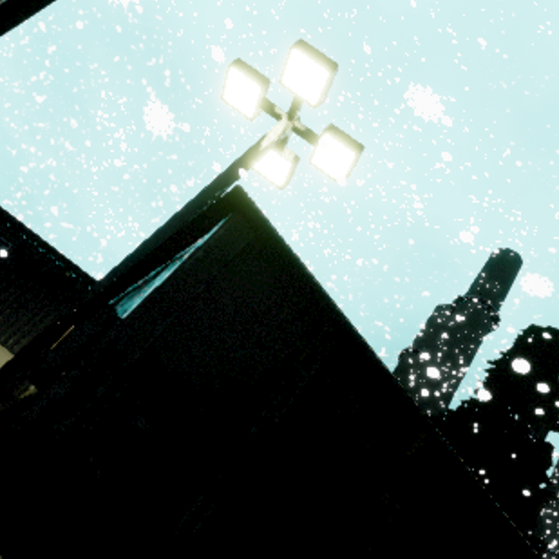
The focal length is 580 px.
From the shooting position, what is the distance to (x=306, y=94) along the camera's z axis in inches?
345

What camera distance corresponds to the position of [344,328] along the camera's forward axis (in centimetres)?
268

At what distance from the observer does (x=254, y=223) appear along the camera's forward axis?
2.57 m

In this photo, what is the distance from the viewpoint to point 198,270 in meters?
2.39

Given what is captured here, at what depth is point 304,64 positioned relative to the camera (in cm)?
847

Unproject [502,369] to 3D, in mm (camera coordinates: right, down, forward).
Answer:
(7969, 3310, 20791)

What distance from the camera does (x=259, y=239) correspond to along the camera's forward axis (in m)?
2.62

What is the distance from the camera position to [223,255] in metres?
2.48

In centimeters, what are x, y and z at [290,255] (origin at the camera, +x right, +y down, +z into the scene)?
(5, -9, 259)

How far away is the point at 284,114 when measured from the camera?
934 cm

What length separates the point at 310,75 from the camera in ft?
28.0
